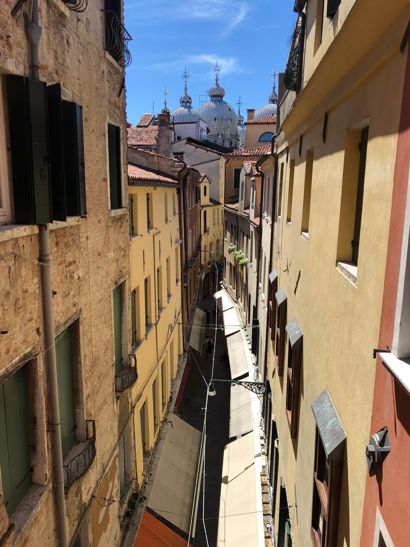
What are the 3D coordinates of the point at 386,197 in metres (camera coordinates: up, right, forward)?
(0.53, 1.26, 2.92)

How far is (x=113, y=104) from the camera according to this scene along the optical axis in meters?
7.45

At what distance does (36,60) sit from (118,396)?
5728mm

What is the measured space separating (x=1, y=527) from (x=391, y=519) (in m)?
3.23

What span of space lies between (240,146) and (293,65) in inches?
2861

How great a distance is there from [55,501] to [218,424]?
1204 centimetres

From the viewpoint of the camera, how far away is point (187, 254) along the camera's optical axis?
21.4 meters

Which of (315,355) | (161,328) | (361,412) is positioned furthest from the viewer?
(161,328)

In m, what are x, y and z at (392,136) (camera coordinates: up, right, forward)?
(0.93, 1.27, 2.86)

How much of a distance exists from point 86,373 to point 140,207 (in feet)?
16.6

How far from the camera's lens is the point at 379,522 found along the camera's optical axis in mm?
2807

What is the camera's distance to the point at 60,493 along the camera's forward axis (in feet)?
16.7

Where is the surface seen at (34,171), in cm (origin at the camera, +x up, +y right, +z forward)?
(102, -170, 419)

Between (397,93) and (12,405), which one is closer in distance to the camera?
(397,93)

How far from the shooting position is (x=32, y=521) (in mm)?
4461

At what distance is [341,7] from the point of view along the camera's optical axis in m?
4.10

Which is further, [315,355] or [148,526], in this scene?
[148,526]

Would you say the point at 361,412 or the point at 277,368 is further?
the point at 277,368

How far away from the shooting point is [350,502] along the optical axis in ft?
11.9

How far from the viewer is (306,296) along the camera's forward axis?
6.05 metres

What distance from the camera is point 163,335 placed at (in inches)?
531

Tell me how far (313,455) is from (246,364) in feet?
38.2

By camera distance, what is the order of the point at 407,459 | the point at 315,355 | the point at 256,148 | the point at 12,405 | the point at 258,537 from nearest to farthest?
the point at 407,459, the point at 12,405, the point at 315,355, the point at 258,537, the point at 256,148
